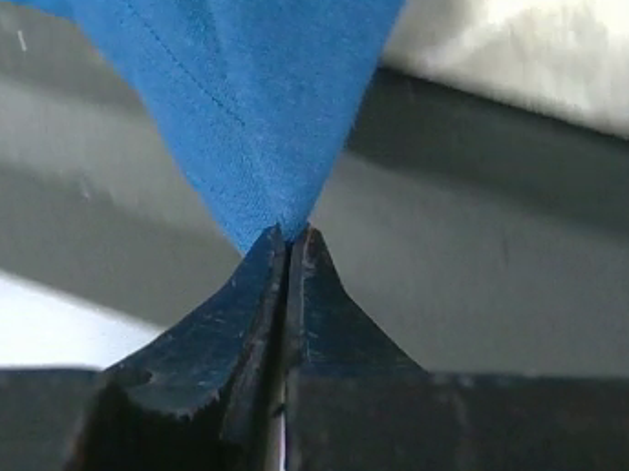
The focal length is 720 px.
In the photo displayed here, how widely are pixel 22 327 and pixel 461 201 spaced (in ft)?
0.61

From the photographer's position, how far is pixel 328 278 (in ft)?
0.38

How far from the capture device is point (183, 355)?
8.5cm

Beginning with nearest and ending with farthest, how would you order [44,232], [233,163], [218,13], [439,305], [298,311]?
[298,311] → [218,13] → [233,163] → [439,305] → [44,232]

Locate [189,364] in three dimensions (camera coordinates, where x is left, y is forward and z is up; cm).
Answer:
(1.4, 8.2, -1.4)

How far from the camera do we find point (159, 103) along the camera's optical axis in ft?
0.58

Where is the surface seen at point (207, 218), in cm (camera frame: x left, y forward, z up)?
(3.1, 20.9, 0.5)

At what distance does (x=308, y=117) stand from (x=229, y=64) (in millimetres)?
22

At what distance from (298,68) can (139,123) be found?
0.06 metres

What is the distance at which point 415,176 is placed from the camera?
17.8cm

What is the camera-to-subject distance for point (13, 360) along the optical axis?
0.30m

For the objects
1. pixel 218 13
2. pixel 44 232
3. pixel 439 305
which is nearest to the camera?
pixel 218 13

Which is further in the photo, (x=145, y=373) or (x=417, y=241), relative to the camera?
(x=417, y=241)

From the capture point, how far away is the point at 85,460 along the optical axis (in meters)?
0.04

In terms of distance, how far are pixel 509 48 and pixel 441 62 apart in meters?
0.01

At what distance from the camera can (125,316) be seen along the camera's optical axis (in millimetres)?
252

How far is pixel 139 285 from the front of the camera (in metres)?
0.24

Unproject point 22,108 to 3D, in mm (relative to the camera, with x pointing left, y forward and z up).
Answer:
(84, 204, 37)

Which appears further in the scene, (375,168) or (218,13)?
(375,168)

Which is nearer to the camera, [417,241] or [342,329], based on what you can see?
[342,329]

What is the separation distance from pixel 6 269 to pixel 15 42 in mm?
98

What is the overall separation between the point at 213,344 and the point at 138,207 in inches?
5.29

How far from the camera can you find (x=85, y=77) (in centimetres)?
19.0
